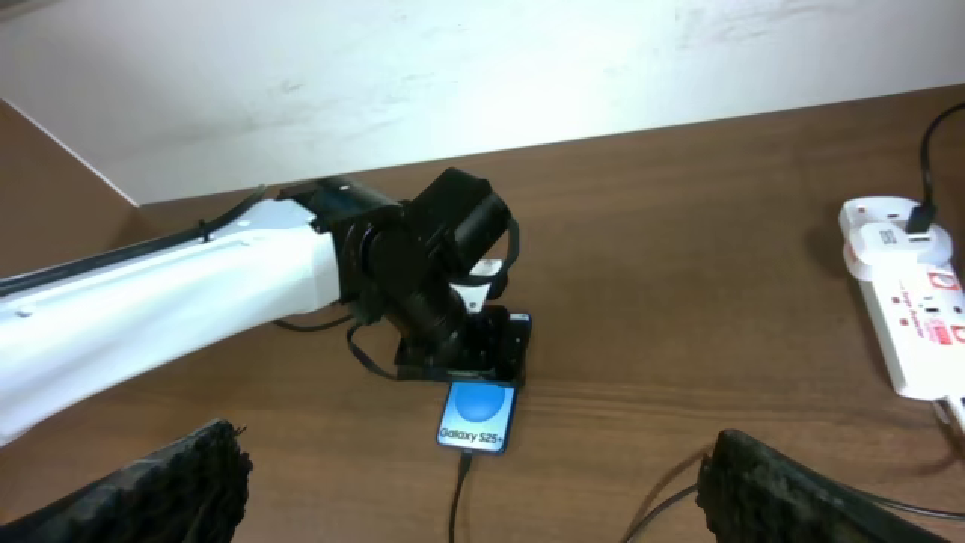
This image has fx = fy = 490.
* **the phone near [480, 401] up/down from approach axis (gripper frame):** Down: 25.2 cm.
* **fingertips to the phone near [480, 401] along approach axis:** 31.9 cm.
